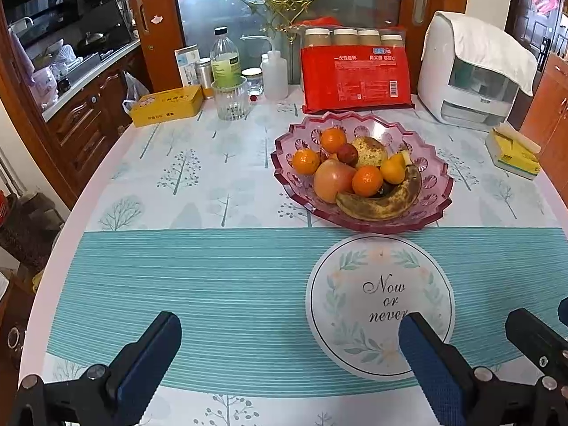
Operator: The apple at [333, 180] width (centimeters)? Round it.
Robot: ~6 cm
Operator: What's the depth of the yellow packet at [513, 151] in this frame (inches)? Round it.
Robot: ~17 in
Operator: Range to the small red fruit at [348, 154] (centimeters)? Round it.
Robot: ~40 cm
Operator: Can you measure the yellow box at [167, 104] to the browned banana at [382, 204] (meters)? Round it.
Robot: ~0.56 m
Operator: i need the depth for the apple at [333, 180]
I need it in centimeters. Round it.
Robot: ~37 cm
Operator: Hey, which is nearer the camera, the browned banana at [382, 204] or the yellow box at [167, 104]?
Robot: the browned banana
